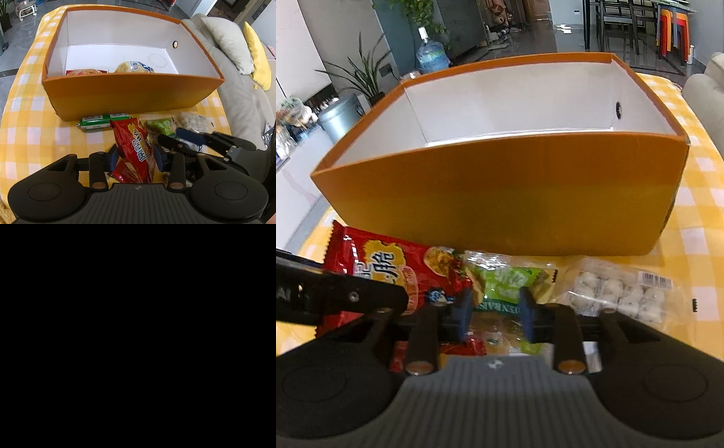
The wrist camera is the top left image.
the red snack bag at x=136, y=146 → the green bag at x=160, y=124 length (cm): 9.3
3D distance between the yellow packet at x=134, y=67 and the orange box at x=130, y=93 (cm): 6.8
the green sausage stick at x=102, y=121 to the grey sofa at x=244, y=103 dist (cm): 59.0
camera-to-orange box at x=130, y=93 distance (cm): 17.8
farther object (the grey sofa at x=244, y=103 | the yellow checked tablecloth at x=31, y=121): grey sofa
